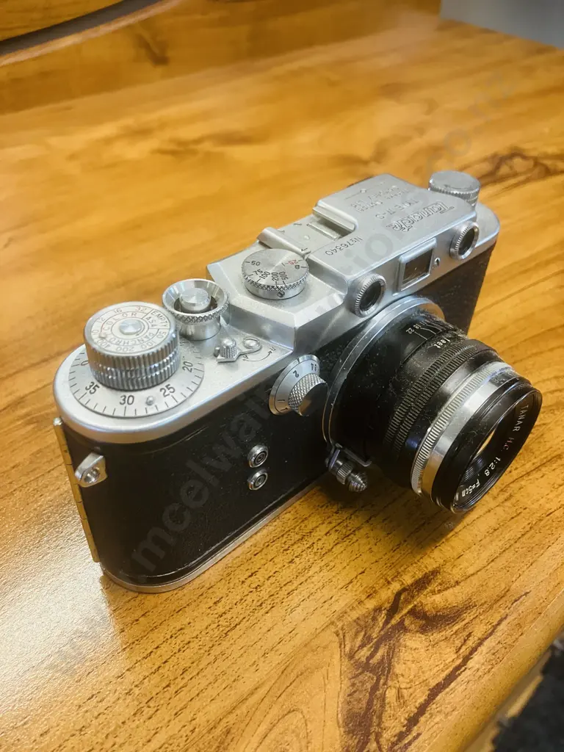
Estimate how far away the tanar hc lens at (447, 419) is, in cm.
14.9
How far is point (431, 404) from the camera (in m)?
0.132
